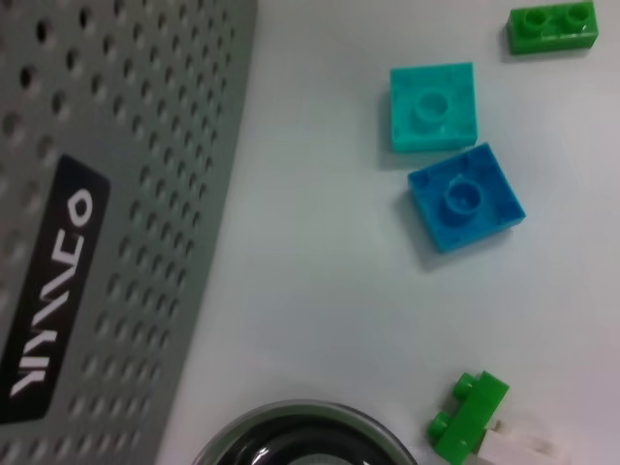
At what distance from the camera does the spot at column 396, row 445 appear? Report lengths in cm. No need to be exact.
around 18cm

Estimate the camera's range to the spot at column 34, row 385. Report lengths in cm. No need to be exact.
around 13cm

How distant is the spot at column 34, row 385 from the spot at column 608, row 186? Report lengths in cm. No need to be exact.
around 20cm

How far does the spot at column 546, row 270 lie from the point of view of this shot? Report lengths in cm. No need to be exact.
around 21cm

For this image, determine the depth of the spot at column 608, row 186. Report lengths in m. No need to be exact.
around 0.22m

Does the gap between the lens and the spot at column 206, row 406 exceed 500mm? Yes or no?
no

